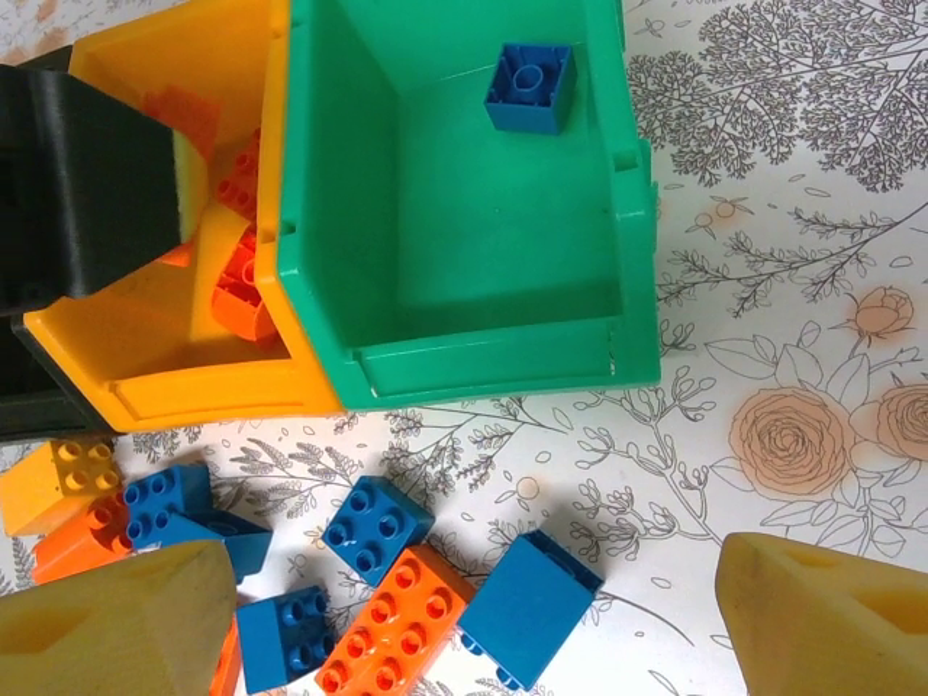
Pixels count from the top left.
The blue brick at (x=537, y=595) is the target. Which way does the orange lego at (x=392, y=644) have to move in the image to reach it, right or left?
Right.
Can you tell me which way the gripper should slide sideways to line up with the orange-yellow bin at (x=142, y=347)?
Left.
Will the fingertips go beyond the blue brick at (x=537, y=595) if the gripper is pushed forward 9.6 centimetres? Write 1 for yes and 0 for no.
1
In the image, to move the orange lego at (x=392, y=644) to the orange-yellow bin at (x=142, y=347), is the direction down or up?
Up.
